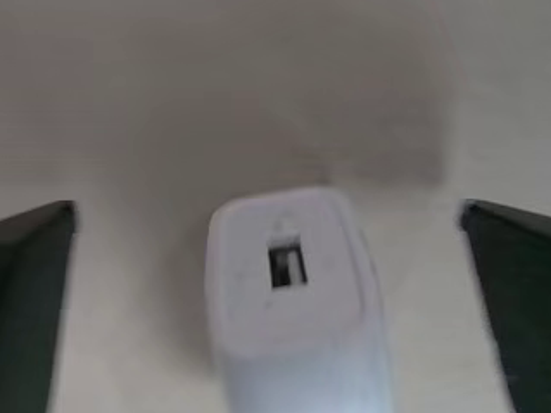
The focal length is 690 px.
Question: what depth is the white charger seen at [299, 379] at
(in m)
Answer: 0.086 meters

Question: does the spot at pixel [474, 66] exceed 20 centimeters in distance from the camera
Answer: no

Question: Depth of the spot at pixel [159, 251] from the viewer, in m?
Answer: 0.113 meters

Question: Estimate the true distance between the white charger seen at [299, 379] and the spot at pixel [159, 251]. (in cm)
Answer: 3.7 centimeters

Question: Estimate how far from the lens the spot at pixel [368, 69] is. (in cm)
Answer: 10.1 centimeters

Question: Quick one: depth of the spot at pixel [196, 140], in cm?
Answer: 10.4 centimeters

